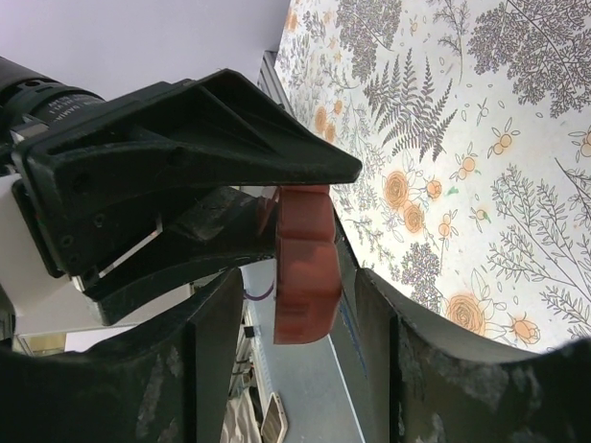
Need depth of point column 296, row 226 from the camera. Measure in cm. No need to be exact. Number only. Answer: 15
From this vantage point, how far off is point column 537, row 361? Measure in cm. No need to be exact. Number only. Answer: 4
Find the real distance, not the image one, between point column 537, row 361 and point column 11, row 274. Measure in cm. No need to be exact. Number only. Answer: 17
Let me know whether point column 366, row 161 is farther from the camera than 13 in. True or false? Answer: true
